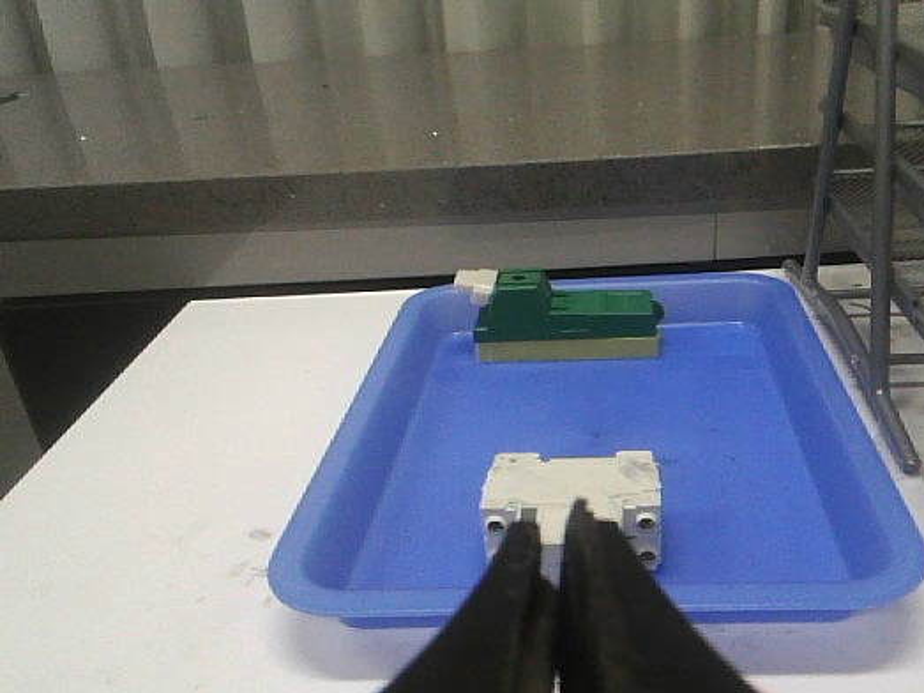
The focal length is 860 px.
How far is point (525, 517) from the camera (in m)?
0.354
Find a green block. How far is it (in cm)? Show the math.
Position in the image: (568, 324)
Edges: (479, 316), (663, 316)
Apparent size = 663 - 479 = 184 px
True size ≈ 11.8 cm
Distance = focal length * true size / apparent size = 860 * 11.8 / 184 = 55.2 cm
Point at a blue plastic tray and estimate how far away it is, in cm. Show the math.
Position in the image: (850, 548)
Edges: (325, 455), (874, 445)
Apparent size = sqrt((874 - 325)^2 + (455 - 445)^2) = 549 px
True size ≈ 25.8 cm
Distance = focal length * true size / apparent size = 860 * 25.8 / 549 = 40.4 cm
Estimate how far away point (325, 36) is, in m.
1.176
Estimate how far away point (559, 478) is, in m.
0.376
